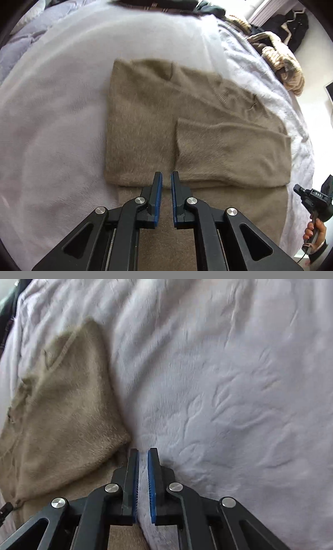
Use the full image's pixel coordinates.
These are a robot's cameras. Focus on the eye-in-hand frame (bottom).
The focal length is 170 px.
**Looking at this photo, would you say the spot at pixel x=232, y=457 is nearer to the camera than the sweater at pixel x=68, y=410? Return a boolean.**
true

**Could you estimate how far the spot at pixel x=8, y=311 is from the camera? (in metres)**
0.395 metres

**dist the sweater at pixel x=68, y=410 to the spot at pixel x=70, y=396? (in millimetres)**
16 millimetres

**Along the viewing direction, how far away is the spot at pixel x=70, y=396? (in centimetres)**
17.4 centimetres

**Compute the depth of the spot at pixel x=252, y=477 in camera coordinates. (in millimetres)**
105 millimetres

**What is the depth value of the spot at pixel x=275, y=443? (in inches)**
3.8 inches

